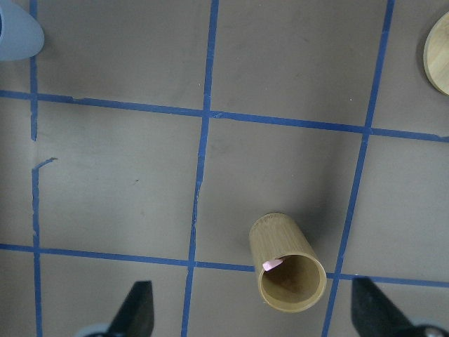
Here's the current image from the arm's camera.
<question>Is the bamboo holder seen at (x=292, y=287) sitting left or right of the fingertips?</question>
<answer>Right</answer>
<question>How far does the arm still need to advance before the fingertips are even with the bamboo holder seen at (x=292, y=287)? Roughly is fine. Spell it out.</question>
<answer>Two hundred sixty-five millimetres</answer>
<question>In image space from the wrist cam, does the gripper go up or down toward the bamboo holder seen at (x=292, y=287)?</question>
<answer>Down</answer>
